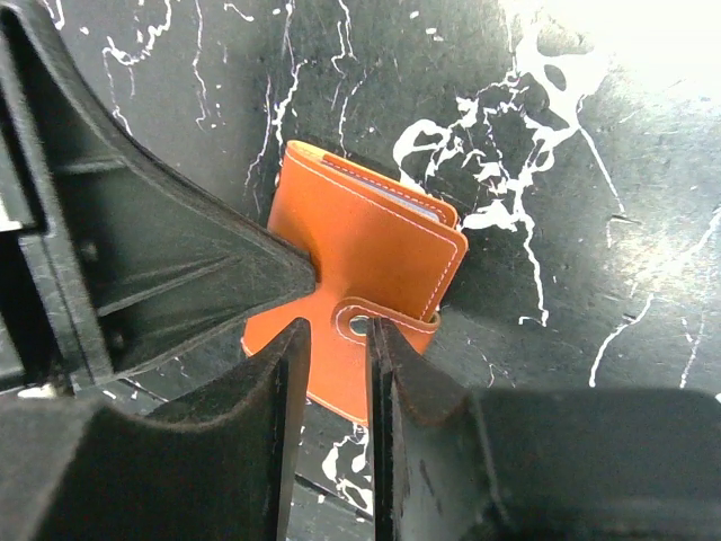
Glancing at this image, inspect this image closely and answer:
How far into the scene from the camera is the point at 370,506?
0.253m

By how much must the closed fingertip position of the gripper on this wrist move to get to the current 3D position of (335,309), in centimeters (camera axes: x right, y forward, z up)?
(-0.2, 2.9, 0.3)

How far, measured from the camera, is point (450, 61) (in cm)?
14.7

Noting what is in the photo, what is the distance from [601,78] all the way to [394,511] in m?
0.134

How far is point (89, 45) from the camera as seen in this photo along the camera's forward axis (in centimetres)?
20.0

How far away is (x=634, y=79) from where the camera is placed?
0.429 ft

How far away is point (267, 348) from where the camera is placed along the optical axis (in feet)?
0.359

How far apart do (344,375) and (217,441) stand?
15.0 centimetres

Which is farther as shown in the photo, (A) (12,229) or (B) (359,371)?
(B) (359,371)

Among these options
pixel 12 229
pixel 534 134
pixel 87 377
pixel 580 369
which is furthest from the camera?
pixel 580 369

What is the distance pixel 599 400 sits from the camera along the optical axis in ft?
0.112

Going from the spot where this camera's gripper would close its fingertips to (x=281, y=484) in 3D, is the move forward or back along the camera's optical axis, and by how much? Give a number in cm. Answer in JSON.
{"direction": "back", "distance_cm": 5.8}

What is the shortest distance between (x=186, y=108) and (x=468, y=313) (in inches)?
5.92

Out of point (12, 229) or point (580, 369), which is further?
point (580, 369)

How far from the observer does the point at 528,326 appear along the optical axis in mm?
174

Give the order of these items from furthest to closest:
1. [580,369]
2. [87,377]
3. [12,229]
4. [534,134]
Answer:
[580,369] > [534,134] > [87,377] > [12,229]

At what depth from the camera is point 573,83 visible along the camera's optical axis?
13.7 centimetres

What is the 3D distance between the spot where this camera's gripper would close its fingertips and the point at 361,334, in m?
0.029

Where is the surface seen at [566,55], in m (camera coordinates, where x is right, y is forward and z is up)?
(0.063, 0.135, 0.067)

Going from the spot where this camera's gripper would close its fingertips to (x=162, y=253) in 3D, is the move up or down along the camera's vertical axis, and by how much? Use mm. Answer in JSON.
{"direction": "up", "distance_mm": 24}

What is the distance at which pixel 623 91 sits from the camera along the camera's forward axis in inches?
5.23

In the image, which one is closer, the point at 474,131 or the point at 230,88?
the point at 474,131

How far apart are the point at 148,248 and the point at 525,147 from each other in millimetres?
126

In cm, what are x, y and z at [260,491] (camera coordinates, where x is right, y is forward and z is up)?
(-1.6, 7.1, -3.5)

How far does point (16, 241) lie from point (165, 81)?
11.6cm

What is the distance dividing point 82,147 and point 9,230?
26 millimetres

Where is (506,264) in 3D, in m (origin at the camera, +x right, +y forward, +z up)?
(0.055, 0.167, 0.004)
